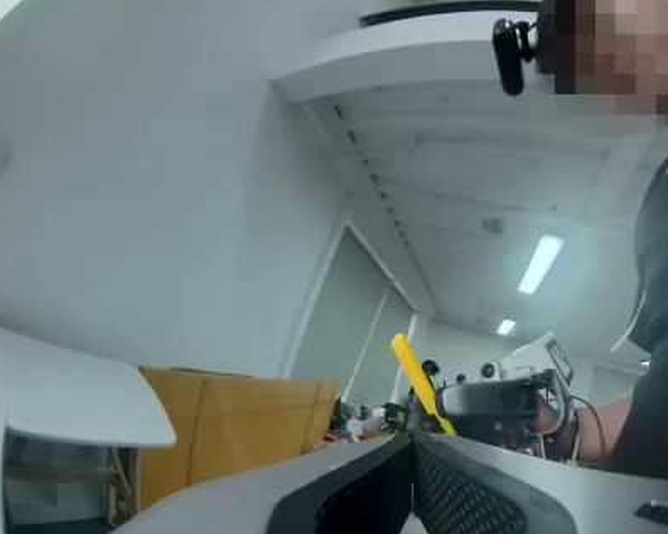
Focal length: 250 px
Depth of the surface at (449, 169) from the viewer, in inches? It's roughly 75.5 inches from the lens.
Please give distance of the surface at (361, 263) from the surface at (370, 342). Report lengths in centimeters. That's roughly 133.9 centimeters.
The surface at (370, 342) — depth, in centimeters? Roughly 377.1 centimeters from the viewpoint.
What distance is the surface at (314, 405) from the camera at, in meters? About 2.304 meters from the camera.
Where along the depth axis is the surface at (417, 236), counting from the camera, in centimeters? Looks like 315.9 centimeters.
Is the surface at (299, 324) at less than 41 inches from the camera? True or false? False
